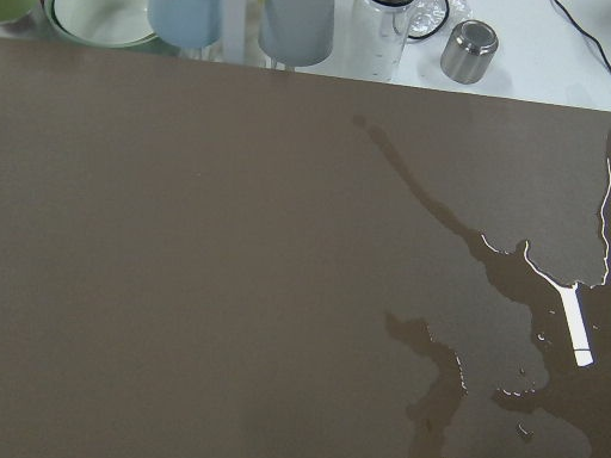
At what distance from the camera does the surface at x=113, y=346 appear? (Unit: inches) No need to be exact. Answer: roughly 14 inches
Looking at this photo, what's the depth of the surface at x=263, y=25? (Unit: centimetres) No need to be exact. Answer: roughly 52 centimetres
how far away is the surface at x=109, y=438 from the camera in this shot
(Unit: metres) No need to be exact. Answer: roughly 0.34 metres
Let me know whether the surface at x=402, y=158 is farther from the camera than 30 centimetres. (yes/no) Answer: yes
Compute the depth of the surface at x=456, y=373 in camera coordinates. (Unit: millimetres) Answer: roughly 379 millimetres
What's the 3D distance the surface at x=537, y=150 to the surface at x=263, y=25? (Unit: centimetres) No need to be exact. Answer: roughly 28 centimetres
